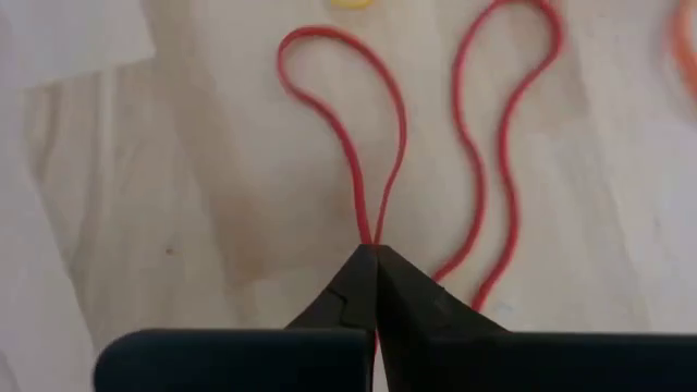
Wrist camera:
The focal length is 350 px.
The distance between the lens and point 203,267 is 113 mm.
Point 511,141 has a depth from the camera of 124 mm.
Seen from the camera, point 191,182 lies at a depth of 113 mm.
